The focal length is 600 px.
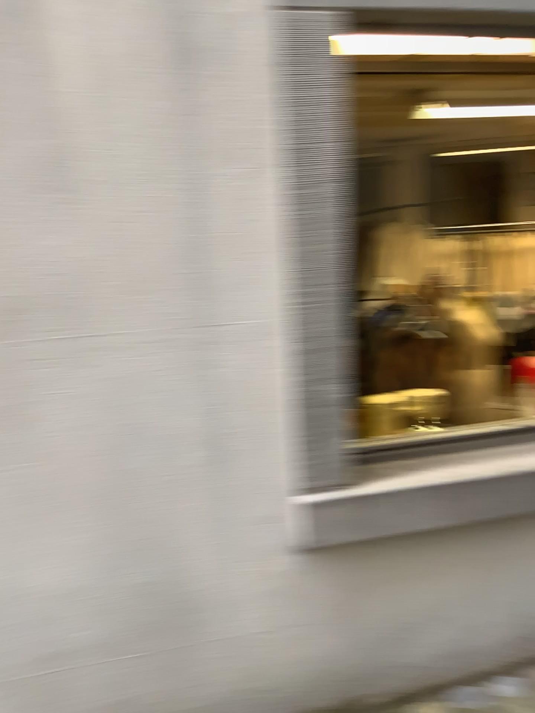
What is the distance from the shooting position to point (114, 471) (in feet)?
4.72

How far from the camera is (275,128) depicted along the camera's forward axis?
1381 mm

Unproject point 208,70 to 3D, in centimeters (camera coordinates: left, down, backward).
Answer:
(13, -61, -131)

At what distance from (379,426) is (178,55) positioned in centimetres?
115

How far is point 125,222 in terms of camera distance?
133cm

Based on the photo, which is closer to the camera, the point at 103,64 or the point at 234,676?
the point at 103,64

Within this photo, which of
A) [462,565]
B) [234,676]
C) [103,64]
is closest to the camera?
[103,64]

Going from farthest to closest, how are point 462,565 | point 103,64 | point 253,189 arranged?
point 462,565
point 253,189
point 103,64

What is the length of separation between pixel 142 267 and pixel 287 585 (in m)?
0.94

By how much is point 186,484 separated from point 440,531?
78 cm

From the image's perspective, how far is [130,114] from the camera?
129 centimetres

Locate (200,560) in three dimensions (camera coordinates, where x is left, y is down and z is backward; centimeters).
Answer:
(17, 55, -154)

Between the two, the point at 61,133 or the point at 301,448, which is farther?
the point at 301,448

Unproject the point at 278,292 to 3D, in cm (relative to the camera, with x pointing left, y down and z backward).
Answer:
(-3, -14, -146)

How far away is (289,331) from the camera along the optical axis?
4.89ft

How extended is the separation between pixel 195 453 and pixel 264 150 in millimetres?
752

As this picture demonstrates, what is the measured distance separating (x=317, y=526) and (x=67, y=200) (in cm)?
102

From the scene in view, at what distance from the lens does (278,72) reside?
4.47ft

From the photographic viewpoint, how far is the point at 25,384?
1343 mm

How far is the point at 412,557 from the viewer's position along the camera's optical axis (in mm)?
1735

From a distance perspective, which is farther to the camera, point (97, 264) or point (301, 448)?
point (301, 448)

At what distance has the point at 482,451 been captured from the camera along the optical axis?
1.82m

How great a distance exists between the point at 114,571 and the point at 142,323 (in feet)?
2.06
